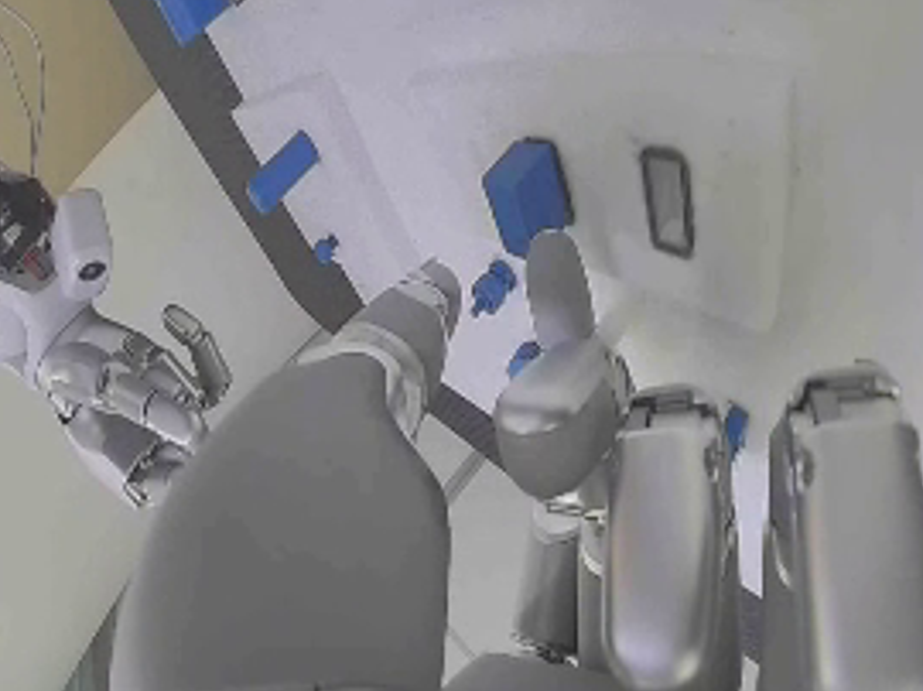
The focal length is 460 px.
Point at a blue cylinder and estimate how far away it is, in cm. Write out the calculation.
Location: (299, 152)
Edge pixels: (254, 201), (312, 143)
Size in the image = √((312 − 254)² + (201 − 143)²) = 82 px
Actual size ≈ 3.5 cm
Depth = focal length × actual size ÷ size in the image = 460 × 3.5 ÷ 82 = 19.6 cm
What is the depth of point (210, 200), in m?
1.290
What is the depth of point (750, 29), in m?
0.065
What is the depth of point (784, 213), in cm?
8.0
